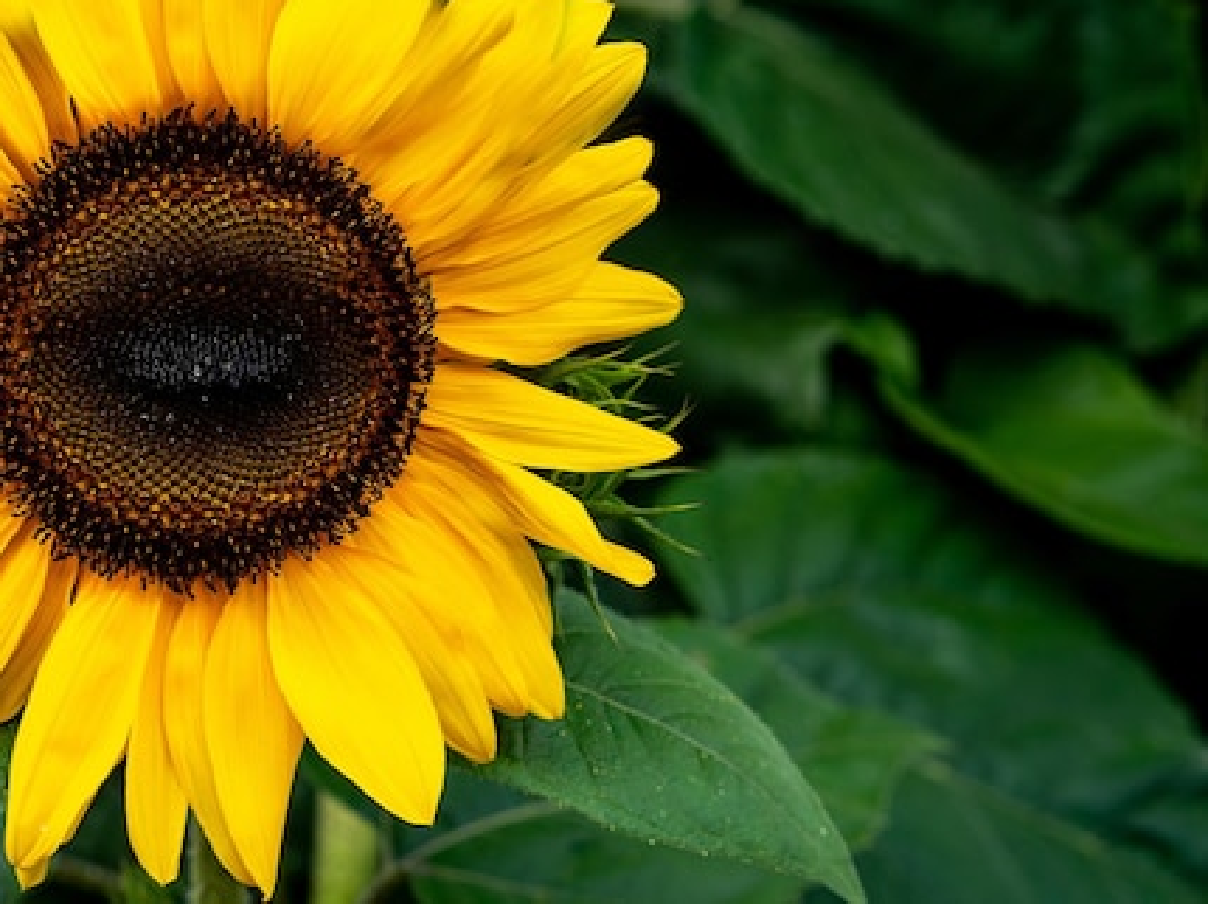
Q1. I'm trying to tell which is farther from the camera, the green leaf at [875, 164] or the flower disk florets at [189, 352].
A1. The green leaf, it's more distant.

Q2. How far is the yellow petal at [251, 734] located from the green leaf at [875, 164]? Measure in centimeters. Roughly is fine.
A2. That's roughly 29cm.

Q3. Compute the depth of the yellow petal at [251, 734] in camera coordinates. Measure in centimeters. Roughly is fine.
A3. Depth: 48cm.

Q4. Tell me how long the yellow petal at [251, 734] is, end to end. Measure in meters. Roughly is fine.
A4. My estimate is 0.04m.

